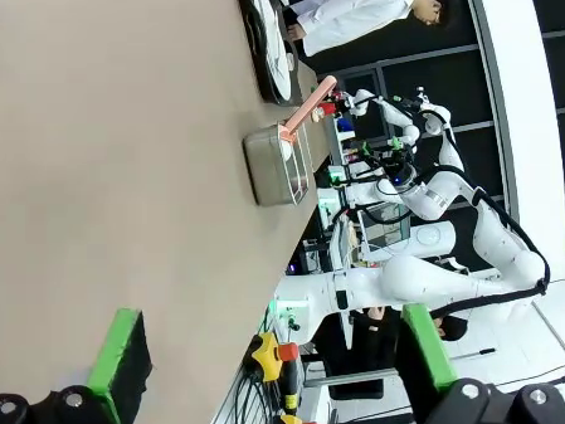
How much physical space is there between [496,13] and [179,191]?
4.78 metres

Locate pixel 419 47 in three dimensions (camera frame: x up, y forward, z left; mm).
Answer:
(1803, 4669, -1528)

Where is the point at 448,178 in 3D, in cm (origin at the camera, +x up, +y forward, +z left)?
(9.8, 130.8, -49.9)

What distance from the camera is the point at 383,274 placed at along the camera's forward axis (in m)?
1.12

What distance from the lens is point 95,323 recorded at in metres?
0.26

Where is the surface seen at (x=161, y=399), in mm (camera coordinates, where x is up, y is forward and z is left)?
(-141, 315, 89)

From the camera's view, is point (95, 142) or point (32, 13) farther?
point (95, 142)

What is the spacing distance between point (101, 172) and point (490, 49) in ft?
16.03

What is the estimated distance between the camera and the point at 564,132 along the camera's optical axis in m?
4.03

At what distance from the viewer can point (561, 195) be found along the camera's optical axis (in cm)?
422.9

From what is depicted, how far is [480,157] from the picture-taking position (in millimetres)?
4786

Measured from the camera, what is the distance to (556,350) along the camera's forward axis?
330.7 cm

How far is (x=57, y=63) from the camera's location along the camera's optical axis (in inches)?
10.26

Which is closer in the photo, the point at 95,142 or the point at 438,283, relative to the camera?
the point at 95,142

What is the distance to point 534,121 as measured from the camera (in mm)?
4181

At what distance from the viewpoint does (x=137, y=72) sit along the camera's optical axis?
368 mm

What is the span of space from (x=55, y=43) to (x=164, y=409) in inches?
10.70

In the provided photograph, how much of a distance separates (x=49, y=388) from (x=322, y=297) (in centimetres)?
97.6

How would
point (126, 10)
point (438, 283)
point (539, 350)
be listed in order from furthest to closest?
point (539, 350)
point (438, 283)
point (126, 10)

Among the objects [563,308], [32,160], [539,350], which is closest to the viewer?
[32,160]

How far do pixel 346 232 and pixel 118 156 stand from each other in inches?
105.63

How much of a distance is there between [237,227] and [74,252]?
316 millimetres

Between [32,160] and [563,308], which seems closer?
[32,160]
